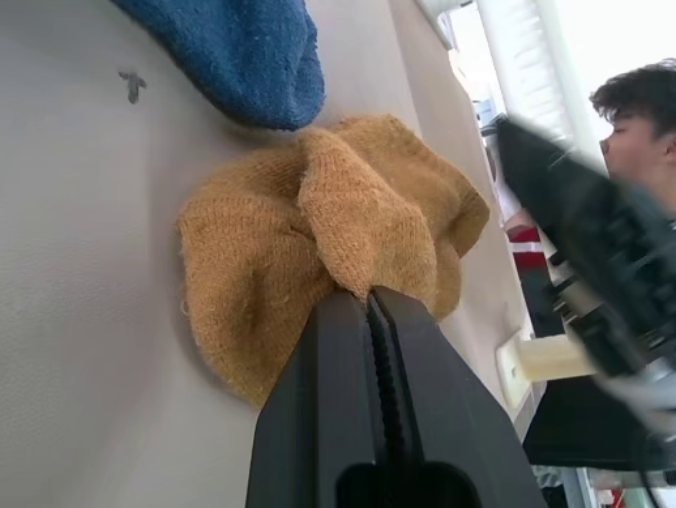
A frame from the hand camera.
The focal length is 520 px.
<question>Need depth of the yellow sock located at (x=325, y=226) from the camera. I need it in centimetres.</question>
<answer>10.3 centimetres.</answer>
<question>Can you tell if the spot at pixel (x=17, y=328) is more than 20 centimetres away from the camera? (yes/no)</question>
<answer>No.</answer>
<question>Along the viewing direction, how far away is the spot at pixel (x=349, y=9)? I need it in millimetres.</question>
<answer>280 millimetres.</answer>
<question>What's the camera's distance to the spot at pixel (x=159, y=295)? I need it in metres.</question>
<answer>0.101 metres.</answer>
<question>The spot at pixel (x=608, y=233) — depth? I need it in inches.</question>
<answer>6.7 inches.</answer>
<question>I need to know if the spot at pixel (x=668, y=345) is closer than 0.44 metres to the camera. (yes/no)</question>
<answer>Yes.</answer>
